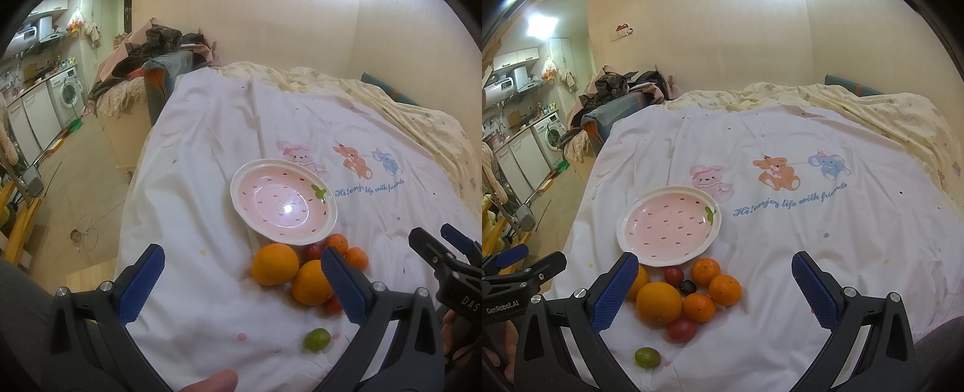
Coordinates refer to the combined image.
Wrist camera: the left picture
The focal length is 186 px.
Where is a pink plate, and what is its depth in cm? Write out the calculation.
Pixel: (241, 178)
Opposite edges: (234, 173), (332, 230)
Apparent span = sqrt((332 - 234)^2 + (230 - 173)^2) = 113 px
Real span ≈ 19.7 cm
Distance from the camera = focal length * real span / apparent span = 186 * 19.7 / 113 = 32.4 cm
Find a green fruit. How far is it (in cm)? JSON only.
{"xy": [317, 339], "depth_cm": 15.3}
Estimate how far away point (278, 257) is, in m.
0.209
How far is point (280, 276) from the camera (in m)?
0.203
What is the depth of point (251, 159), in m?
0.397
